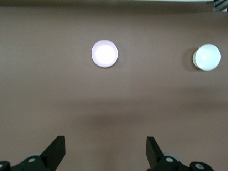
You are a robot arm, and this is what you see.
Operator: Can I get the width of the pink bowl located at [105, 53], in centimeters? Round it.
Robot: Close to 12 cm.
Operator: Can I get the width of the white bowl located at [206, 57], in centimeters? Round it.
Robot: Close to 12 cm.
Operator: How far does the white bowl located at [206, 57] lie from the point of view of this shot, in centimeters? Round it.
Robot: Depth: 63 cm.
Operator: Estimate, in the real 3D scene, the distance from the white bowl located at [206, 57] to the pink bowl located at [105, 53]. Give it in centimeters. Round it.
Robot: Best guess: 47 cm.
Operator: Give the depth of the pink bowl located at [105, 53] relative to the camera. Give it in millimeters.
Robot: Somewhere near 607 mm.
